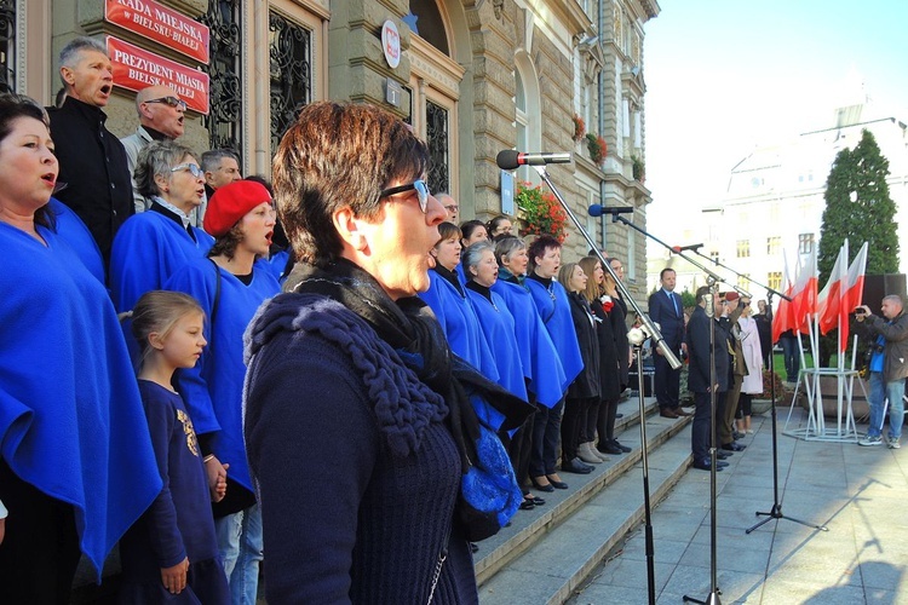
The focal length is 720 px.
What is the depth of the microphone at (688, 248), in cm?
559.4
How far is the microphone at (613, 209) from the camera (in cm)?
510.5
